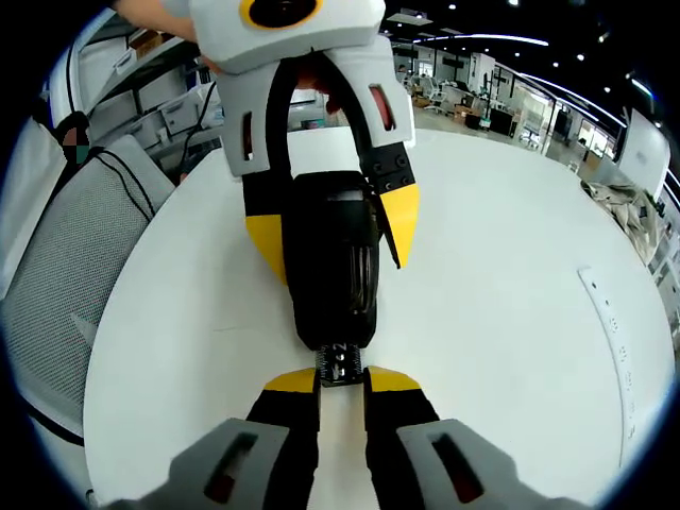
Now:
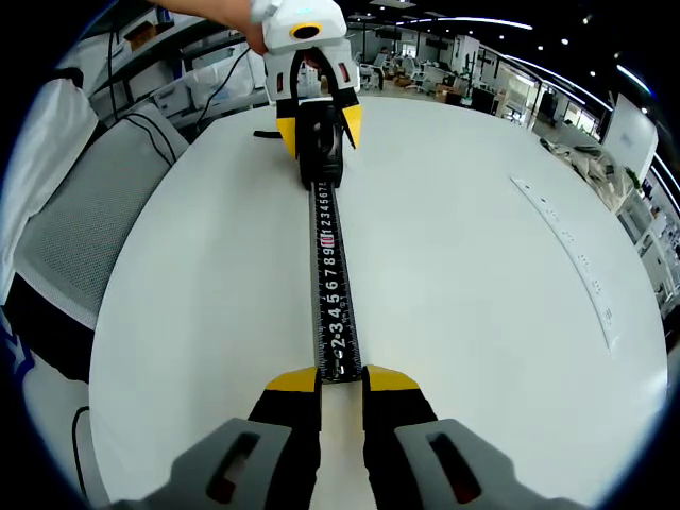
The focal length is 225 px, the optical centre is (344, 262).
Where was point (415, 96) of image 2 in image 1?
[434, 118]
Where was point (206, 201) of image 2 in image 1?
[169, 322]
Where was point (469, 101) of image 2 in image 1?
[487, 123]
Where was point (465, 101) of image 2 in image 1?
[484, 123]
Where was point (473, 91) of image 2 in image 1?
[491, 112]
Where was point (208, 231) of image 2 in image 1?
[174, 388]
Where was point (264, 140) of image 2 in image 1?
hidden
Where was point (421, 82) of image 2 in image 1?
[439, 102]
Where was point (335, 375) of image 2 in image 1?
moved
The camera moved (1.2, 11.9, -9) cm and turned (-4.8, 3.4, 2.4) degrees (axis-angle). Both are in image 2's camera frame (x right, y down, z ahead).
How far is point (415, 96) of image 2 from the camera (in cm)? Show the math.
Same point in image 1: (434, 118)
Lens distortion: too large to triangulate
Depth ≈ 329.7 cm
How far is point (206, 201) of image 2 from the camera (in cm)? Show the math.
Same point in image 1: (169, 322)
Lens distortion: too large to triangulate
Depth ≈ 22.7 cm
